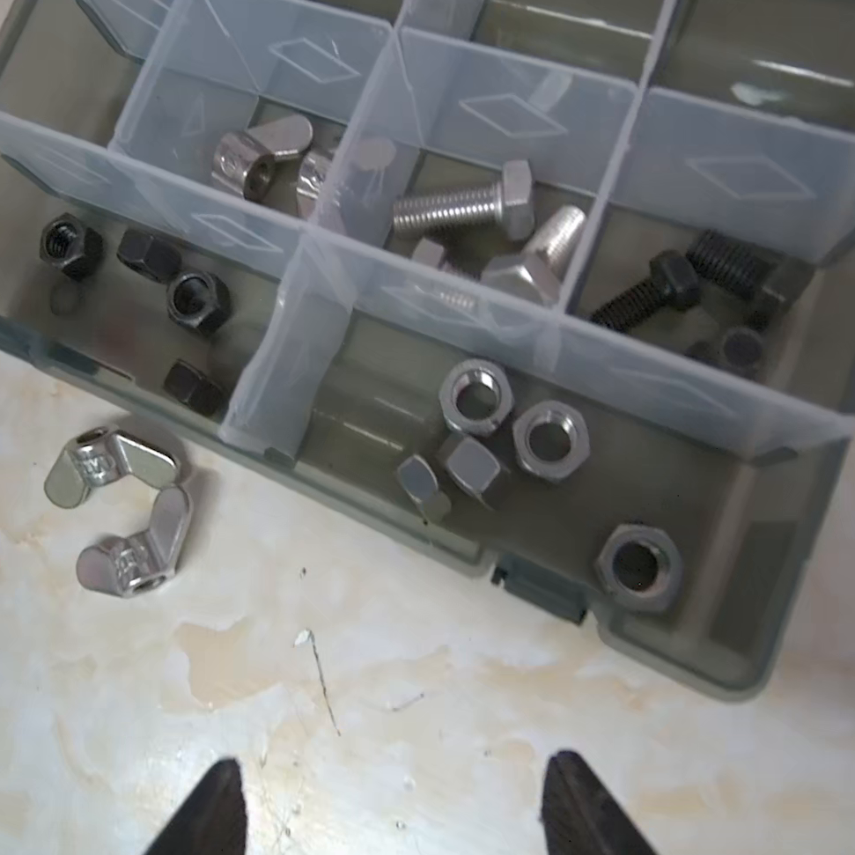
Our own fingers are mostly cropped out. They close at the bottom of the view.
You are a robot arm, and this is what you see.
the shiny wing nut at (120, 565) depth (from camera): 21 centimeters
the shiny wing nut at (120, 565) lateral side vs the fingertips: left
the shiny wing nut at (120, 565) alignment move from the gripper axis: 10 centimeters to the left; 4 centimeters down
